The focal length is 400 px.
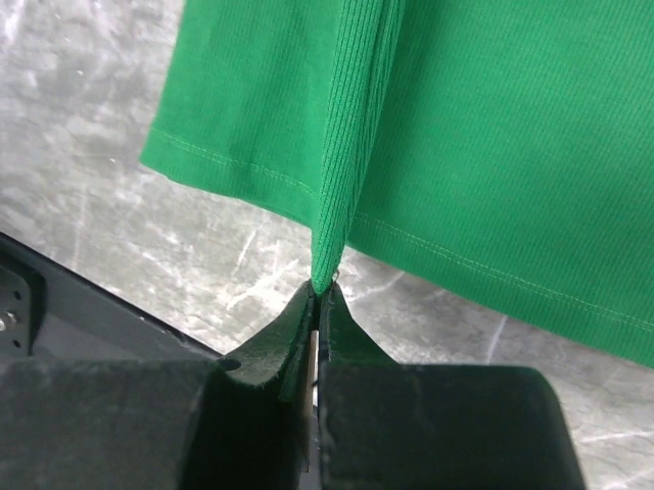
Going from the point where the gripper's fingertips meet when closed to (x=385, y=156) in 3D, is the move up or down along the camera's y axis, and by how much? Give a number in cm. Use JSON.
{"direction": "up", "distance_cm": 5.2}

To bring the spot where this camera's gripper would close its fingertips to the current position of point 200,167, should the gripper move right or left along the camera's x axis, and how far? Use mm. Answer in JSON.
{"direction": "left", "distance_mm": 54}

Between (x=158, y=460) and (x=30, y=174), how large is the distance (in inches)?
10.52

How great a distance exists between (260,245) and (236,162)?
4.2 cm

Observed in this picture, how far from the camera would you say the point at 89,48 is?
0.193m

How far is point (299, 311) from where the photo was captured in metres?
0.112

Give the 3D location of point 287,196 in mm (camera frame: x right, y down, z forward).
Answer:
(-21, -20, 177)

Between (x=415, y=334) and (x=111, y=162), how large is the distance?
17.7 centimetres

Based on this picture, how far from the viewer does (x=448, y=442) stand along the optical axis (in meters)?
0.030

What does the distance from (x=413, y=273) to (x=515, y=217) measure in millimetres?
44

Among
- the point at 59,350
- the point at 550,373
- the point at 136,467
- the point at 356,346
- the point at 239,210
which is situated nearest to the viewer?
the point at 136,467

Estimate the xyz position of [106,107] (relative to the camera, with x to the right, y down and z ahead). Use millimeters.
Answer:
(-115, -68, 200)

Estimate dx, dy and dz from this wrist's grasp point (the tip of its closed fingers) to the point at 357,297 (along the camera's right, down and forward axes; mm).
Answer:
(15, 7, 37)

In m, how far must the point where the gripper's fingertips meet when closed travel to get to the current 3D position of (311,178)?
0.050

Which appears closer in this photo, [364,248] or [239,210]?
[364,248]

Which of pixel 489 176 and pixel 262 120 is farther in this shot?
pixel 262 120

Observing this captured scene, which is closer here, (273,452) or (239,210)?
(273,452)

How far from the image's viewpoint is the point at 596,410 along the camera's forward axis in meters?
0.165

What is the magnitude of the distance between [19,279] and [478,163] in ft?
0.897

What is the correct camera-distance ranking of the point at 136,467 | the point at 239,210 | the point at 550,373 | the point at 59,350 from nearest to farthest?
the point at 136,467
the point at 550,373
the point at 239,210
the point at 59,350

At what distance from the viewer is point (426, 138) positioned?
0.150 m

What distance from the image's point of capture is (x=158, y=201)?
0.679 feet

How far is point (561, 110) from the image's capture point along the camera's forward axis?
135mm

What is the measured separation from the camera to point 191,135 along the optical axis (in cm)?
17.7

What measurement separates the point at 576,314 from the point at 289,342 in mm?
116

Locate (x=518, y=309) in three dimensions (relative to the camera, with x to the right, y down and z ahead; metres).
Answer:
(0.070, 0.026, 0.154)

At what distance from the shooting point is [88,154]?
21.3 cm
